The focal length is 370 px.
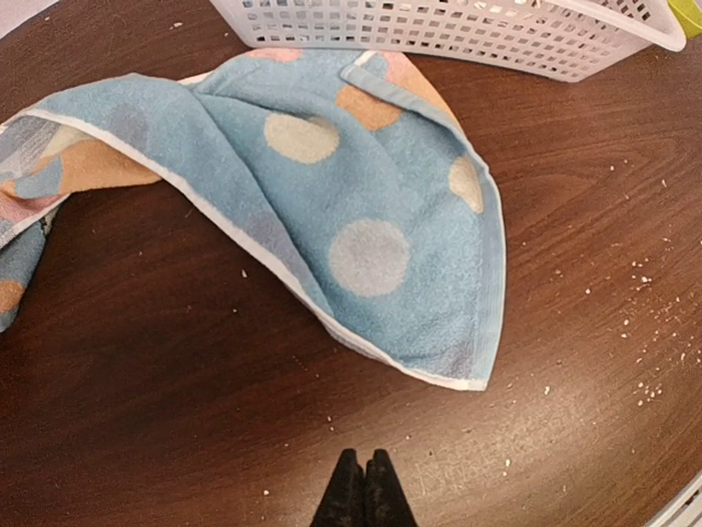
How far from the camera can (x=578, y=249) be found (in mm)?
223

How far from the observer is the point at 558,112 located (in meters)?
0.247

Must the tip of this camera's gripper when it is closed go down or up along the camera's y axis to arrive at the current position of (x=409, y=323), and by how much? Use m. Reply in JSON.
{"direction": "up", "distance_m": 0.026}

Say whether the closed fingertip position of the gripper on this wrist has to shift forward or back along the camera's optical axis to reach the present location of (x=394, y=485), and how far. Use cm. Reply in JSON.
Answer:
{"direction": "back", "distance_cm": 2.0}

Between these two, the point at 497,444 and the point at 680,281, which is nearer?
the point at 497,444

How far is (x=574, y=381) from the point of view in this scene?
204 mm

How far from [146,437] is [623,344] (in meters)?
0.318

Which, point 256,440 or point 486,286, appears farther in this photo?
point 486,286

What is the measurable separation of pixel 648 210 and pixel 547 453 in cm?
20.7

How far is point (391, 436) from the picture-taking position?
192 mm

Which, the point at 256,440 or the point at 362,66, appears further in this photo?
the point at 362,66

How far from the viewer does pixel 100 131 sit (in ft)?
0.610

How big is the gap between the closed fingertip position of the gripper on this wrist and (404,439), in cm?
10.9

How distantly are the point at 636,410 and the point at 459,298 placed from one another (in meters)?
0.165

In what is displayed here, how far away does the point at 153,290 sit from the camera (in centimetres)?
19.9

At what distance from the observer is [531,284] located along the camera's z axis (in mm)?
215

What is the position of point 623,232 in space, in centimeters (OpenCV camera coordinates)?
(19.8, -3.1, 22.9)

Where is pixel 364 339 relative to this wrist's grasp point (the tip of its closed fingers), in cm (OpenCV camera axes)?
(0.1, -2.0, 8.8)

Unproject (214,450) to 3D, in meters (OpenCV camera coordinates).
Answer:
(-0.083, 0.100, 0.183)

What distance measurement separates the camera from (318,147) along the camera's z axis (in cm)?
20.4

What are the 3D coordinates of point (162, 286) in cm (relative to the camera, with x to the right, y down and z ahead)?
(-11.8, 0.7, 20.0)

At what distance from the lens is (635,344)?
0.695 ft

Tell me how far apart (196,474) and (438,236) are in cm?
19.9

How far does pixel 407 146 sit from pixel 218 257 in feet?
0.442

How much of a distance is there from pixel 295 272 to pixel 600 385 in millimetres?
209
